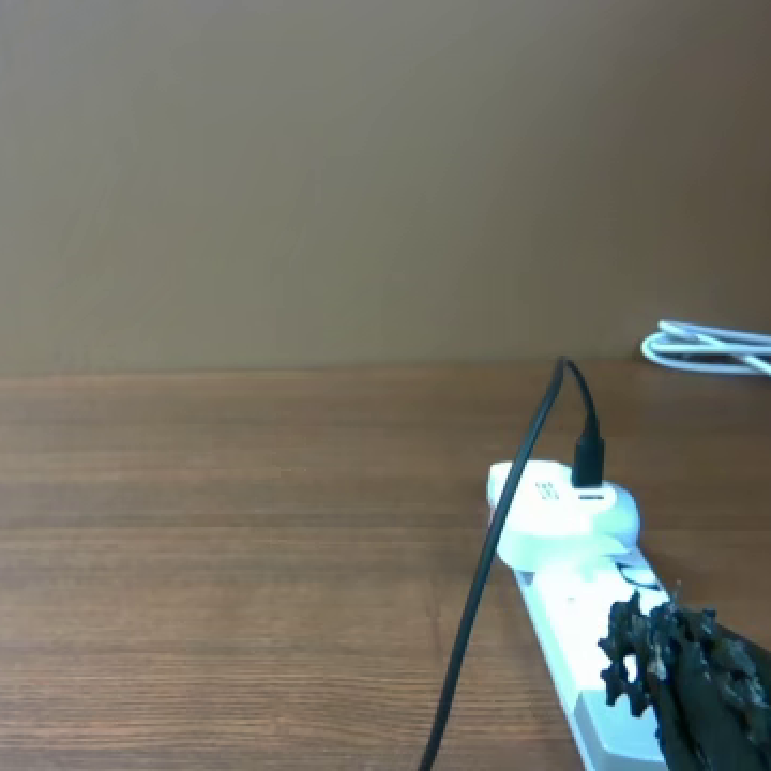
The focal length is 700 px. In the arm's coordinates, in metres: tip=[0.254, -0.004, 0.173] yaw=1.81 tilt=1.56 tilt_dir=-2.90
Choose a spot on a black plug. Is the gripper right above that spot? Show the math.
Black plug: pixel (587, 455)
Where the gripper would land: below the picture
Gap right in the picture ≈ 0.131 m
Gap up in the picture ≈ 0.225 m
Picture right, in the arm's axes = (cos(yaw), sin(yaw)) = (cos(1.81), sin(1.81)) = (-0.237, 0.972)
Picture up, in the arm's axes = (-sin(yaw), cos(yaw)) = (-0.972, -0.237)
Move = gap right × picture right + gap up × picture up = 0.131 × (-0.237, 0.972) + 0.225 × (-0.972, -0.237) = (-0.250, 0.074) m
Goal = tip + move = (0.254, -0.004) + (-0.250, 0.074) = (0.004, 0.070) m
Length of the move = √((-0.250)² + 0.074²) = 0.261 m
Lined up (within 0.02 m)? 0.261 ≥ 0.02, so no
